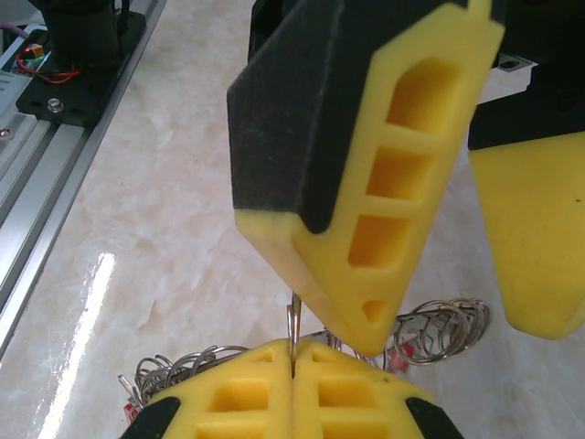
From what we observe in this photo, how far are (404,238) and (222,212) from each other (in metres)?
0.274

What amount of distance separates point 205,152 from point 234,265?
0.417ft

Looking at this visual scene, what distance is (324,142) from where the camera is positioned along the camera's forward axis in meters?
0.049

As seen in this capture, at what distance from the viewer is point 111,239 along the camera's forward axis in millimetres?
287

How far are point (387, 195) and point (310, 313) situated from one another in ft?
0.787

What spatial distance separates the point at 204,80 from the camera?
0.414 metres

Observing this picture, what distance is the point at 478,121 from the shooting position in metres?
0.124

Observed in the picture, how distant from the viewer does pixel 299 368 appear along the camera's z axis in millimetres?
75

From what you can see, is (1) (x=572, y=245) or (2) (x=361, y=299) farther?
(1) (x=572, y=245)

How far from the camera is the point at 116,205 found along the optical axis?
0.999 ft

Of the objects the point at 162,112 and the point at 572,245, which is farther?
the point at 162,112

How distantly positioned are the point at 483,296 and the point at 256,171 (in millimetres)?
331

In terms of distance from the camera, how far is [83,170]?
1.042ft

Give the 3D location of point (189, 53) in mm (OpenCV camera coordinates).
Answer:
(-126, -207, 436)

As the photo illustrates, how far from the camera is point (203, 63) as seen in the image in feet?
1.417

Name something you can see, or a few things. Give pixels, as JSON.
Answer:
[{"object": "thin metal ring", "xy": [292, 320]}]

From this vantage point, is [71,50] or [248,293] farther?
[71,50]

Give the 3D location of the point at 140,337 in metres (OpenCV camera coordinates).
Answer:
(-0.108, 0.080, 0.252)
